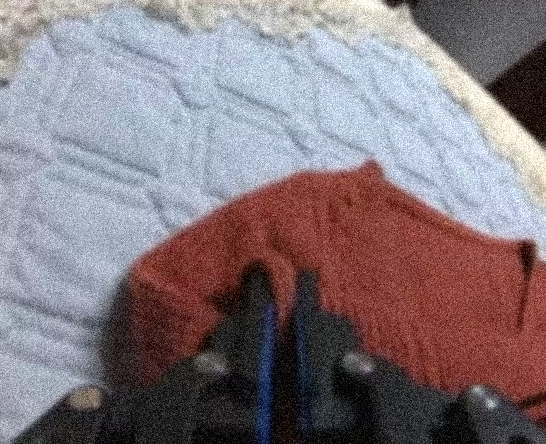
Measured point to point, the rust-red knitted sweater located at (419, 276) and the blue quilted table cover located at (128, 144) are 153 mm apart.
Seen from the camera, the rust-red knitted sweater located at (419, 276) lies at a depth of 202 mm.
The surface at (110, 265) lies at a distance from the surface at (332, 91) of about 176 mm.
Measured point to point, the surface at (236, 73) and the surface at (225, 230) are 97 mm apart.
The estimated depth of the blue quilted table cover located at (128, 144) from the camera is 146 mm.
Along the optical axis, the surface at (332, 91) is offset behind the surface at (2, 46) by 118 mm.
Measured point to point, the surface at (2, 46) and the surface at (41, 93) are 29 mm apart.
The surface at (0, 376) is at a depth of 89 mm.
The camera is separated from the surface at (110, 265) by 124 mm.
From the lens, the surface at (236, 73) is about 198 mm away.
